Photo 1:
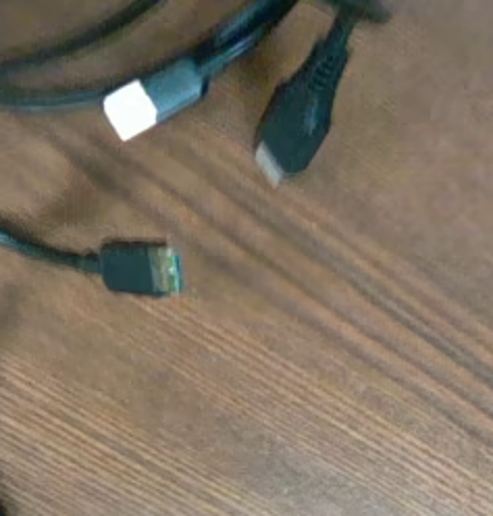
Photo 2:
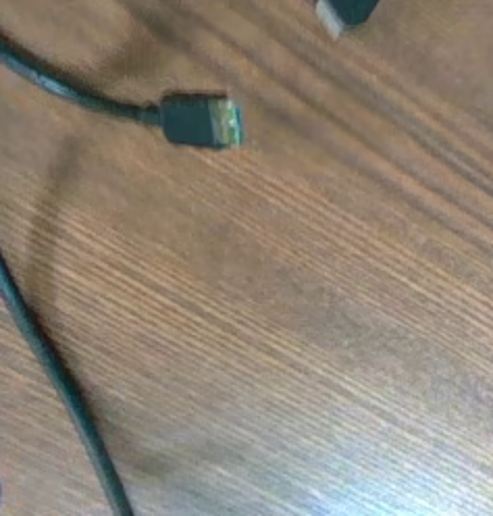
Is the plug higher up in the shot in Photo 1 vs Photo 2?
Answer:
no
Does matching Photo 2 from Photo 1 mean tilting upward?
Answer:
no
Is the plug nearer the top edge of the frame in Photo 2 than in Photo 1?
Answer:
yes
